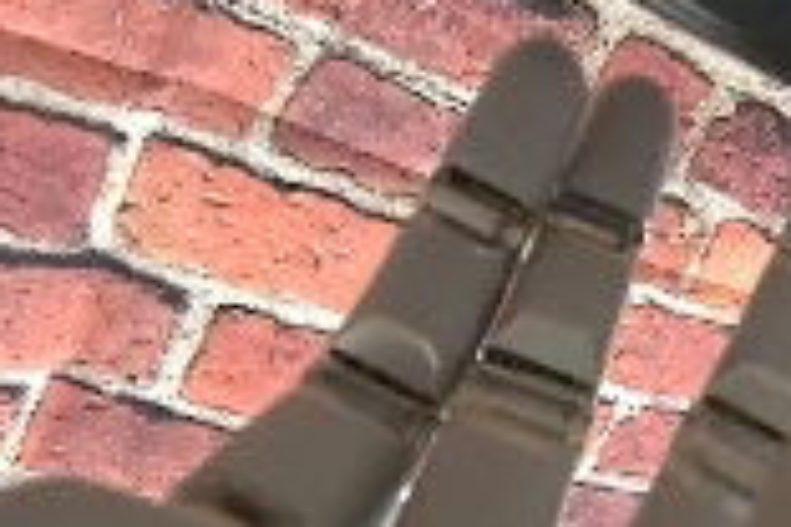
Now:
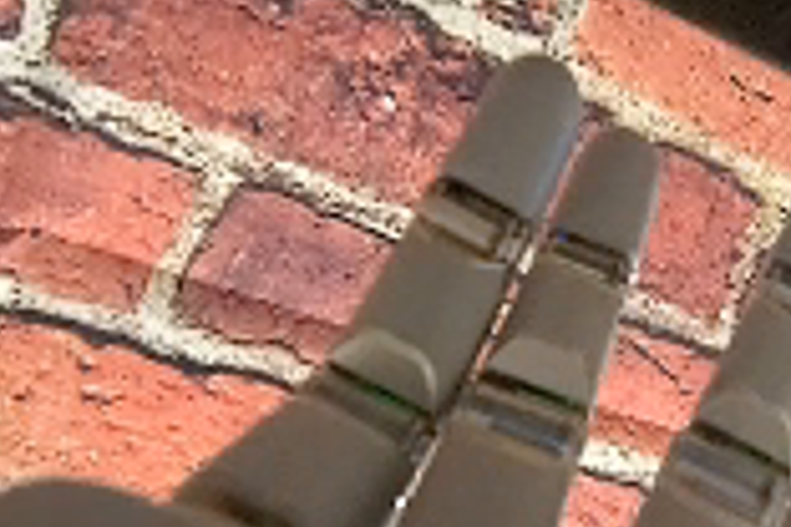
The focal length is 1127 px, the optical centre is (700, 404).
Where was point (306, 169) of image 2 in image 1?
[369, 45]
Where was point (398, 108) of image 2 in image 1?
[437, 2]
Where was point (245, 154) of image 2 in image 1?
[328, 32]
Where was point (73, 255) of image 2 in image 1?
[204, 99]
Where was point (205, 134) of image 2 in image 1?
[301, 17]
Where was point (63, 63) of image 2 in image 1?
out of view
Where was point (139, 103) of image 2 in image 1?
out of view
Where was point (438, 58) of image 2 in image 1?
out of view
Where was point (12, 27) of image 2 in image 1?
out of view
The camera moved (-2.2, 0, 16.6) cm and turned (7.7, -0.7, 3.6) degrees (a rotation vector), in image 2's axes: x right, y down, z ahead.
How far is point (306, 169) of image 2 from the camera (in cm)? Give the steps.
Same point in image 1: (369, 45)
Lens distortion: small, but non-square pixels can throw off triangulation
Depth ≈ 39.6 cm
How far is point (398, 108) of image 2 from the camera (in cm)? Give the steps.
Same point in image 1: (437, 2)
Lens distortion: small, but non-square pixels can throw off triangulation
Depth ≈ 40.3 cm
